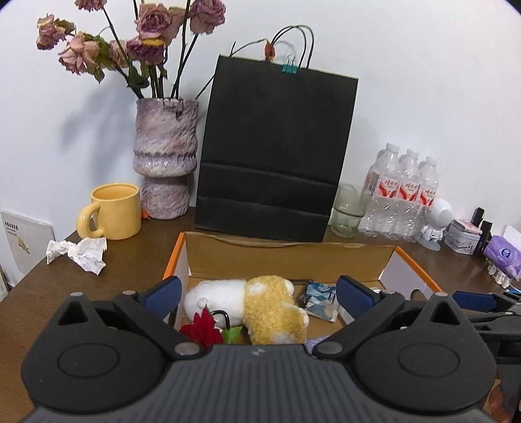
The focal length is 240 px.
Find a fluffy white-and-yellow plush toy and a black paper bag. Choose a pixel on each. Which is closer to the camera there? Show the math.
Fluffy white-and-yellow plush toy: pixel (260, 307), depth ~ 22.6 cm
Black paper bag: pixel (274, 156), depth ~ 42.5 cm
Depths: 22.6 < 42.5
Closer to the camera: fluffy white-and-yellow plush toy
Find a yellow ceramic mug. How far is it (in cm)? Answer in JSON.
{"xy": [114, 211], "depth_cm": 36.1}
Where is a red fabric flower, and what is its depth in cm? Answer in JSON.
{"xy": [202, 330], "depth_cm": 18.7}
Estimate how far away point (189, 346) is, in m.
0.060
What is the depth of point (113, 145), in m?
0.527
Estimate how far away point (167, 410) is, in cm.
3.5
